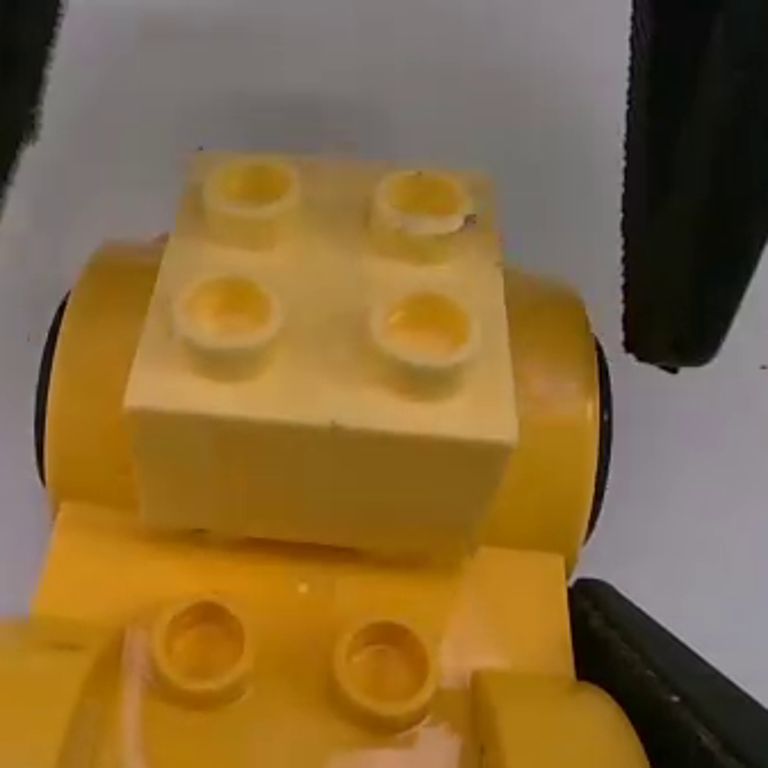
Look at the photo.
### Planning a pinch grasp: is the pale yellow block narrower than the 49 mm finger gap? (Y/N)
Y

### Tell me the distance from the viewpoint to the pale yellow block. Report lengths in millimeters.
75

